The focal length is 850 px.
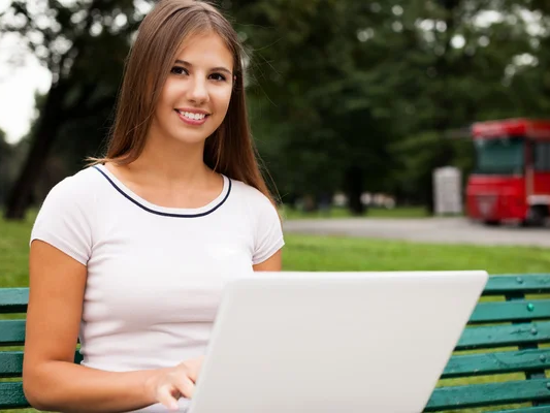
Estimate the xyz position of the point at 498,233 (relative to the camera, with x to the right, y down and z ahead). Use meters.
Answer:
(5.04, 0.62, 19.18)

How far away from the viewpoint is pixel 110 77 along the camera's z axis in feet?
55.4

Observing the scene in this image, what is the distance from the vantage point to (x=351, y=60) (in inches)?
901

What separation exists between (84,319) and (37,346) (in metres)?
0.19

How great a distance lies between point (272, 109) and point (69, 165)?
23.2 m

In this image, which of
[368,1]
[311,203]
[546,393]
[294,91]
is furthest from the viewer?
[311,203]

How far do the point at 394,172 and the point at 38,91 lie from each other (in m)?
16.6

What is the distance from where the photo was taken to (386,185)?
44719mm

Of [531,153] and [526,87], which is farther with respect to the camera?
[526,87]

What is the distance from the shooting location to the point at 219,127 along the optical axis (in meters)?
2.39

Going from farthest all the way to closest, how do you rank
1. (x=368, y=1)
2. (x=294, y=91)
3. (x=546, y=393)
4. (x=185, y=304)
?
1. (x=368, y=1)
2. (x=294, y=91)
3. (x=546, y=393)
4. (x=185, y=304)

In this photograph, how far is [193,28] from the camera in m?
2.03

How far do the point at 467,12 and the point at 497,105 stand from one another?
413cm

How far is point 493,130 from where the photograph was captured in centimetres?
2298

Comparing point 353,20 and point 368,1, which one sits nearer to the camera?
point 353,20

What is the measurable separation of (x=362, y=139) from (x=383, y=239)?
2431cm

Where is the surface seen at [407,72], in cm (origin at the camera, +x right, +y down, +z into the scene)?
(522, -528, 3362)

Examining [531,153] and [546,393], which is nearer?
[546,393]

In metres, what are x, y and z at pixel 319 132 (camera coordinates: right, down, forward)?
(2.01, -3.34, 38.43)

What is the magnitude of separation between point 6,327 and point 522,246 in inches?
508

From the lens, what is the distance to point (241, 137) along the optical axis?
241 centimetres

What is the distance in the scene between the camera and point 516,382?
290 centimetres

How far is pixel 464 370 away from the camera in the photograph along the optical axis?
2796mm
